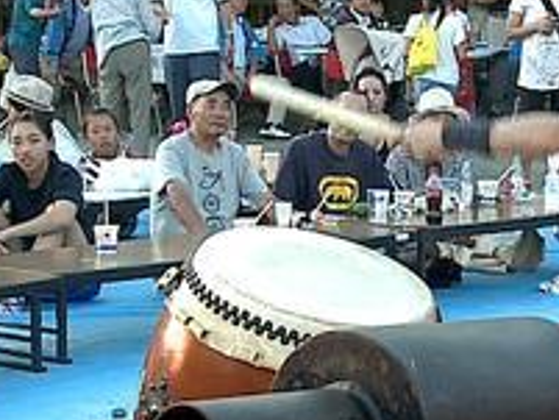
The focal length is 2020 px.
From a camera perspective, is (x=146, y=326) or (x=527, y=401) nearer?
(x=527, y=401)

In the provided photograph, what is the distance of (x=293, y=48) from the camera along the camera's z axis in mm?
17957

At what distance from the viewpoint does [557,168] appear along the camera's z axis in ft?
31.9

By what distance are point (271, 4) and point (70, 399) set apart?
1400 centimetres

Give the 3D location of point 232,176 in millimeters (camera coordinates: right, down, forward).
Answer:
(-194, -138, 8445)

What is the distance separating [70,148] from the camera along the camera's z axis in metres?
10.3

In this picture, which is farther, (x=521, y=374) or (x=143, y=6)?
(x=143, y=6)

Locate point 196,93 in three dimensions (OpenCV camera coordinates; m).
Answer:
(-0.34, -0.47, 8.27)

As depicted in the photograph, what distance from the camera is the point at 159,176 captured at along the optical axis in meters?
8.25

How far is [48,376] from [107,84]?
17.3 feet

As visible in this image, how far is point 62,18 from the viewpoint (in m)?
17.7

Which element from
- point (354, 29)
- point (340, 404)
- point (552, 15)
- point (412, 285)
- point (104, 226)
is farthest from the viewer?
point (354, 29)

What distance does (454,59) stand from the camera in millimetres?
14310

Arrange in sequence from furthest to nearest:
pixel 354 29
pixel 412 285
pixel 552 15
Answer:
1. pixel 354 29
2. pixel 552 15
3. pixel 412 285

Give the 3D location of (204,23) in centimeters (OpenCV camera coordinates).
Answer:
(-45, -113, 1239)

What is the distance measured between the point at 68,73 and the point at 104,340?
32.9 feet

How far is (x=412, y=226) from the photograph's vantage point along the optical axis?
8.35 metres

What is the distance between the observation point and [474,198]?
928cm

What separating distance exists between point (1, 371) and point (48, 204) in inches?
36.1

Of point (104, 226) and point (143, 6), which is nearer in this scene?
point (104, 226)

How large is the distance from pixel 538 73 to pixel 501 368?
11.2 metres

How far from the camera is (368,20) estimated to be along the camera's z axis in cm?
1745

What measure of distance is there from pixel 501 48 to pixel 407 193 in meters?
7.10
